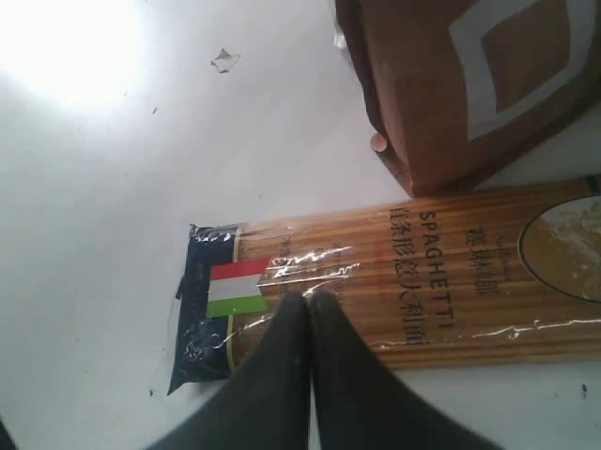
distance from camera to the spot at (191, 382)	0.255 m
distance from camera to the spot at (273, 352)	0.087 m
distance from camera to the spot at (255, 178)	0.310 m
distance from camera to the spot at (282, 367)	0.081 m
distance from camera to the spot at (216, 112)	0.350 m
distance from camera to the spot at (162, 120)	0.362 m
